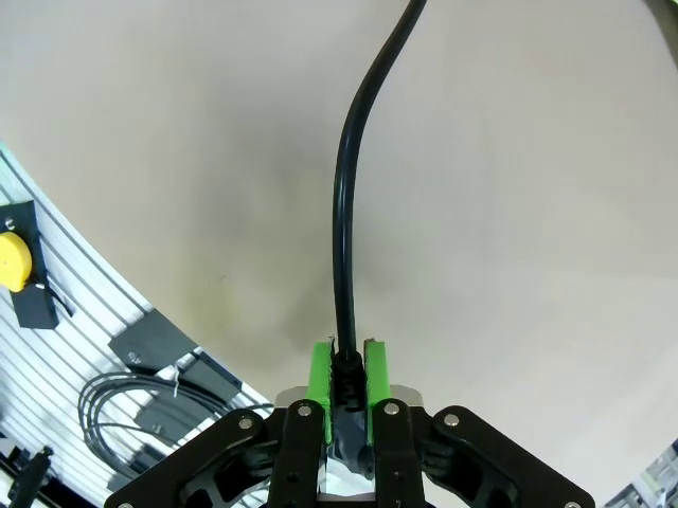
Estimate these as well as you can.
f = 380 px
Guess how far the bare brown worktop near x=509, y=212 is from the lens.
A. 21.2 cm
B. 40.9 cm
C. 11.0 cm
A
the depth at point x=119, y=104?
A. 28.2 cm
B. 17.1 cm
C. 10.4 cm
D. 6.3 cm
B
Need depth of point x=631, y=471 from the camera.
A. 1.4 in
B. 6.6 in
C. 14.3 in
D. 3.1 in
C
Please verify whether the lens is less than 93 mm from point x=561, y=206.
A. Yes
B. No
B
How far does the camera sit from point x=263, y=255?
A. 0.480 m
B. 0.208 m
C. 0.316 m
B
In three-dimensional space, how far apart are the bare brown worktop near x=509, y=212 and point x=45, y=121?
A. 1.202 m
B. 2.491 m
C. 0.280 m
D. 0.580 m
C
